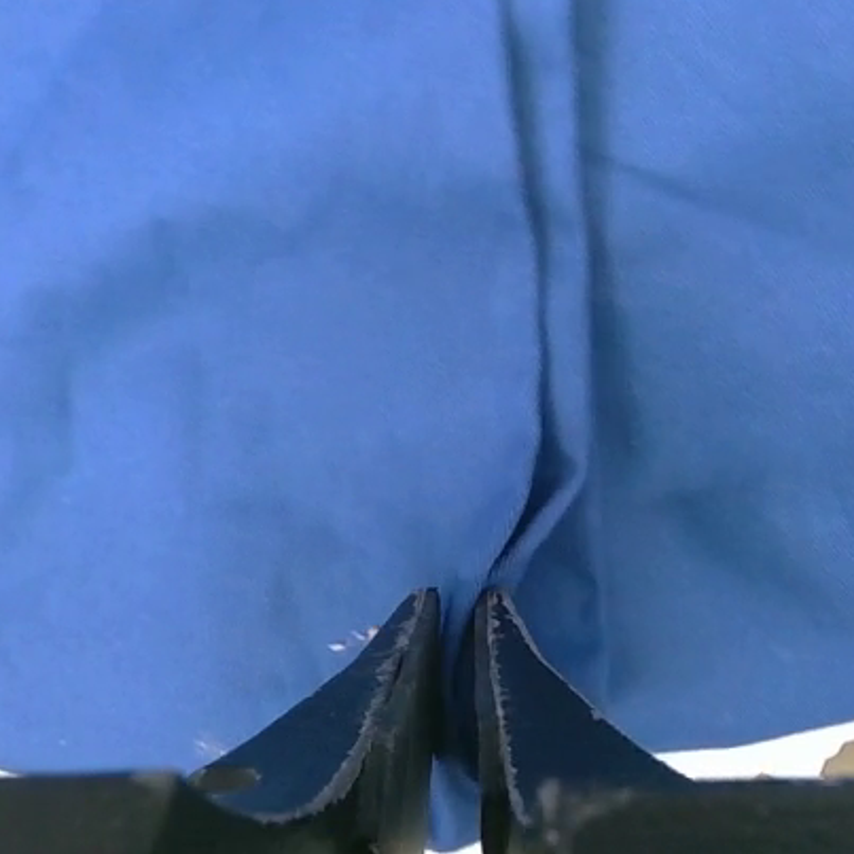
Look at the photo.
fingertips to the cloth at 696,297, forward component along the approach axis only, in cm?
about 4 cm
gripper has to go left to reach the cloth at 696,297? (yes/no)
no
